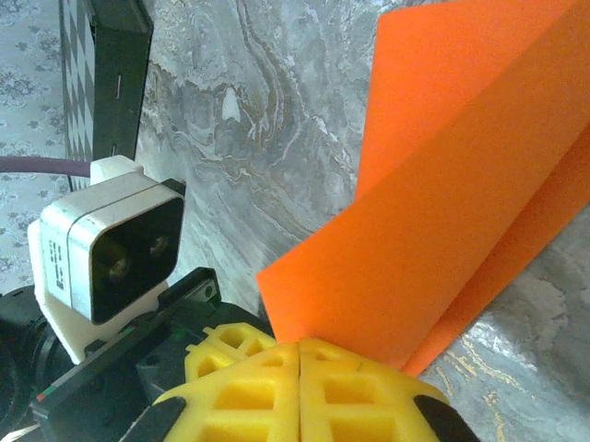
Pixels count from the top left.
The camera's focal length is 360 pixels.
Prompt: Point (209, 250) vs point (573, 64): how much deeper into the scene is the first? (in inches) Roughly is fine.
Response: 7 inches

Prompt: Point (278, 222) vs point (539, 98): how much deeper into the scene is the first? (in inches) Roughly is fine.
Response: 4 inches

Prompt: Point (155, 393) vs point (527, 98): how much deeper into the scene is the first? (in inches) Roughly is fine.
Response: 2 inches

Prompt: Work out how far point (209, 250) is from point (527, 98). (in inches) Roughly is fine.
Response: 8 inches

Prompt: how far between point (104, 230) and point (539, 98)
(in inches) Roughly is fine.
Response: 5 inches

